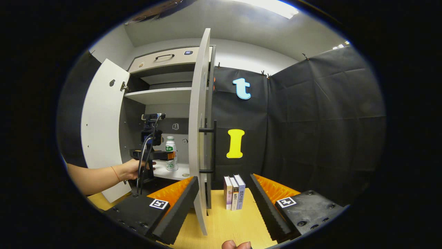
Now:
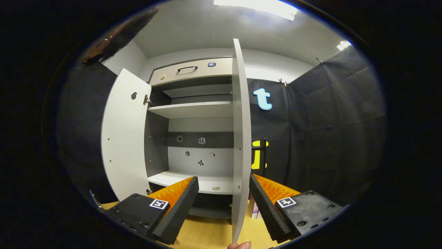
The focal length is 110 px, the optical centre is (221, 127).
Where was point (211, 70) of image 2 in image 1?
[187, 58]
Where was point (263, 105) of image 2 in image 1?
[241, 94]
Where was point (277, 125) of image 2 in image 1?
[254, 115]
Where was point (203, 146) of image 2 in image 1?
[177, 132]
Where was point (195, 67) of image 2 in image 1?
[172, 55]
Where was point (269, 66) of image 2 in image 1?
[254, 58]
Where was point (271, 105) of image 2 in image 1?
[250, 95]
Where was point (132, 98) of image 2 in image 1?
[110, 85]
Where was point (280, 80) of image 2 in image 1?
[262, 72]
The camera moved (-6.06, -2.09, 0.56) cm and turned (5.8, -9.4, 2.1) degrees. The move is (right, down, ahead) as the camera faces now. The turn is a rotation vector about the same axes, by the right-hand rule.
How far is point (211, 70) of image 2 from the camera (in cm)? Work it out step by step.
In image 1: (187, 58)
Lens distortion: too large to triangulate
Estimated depth: about 48.6 cm
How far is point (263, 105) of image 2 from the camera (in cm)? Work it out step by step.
In image 1: (241, 94)
Lens distortion: too large to triangulate
Estimated depth: about 106.3 cm
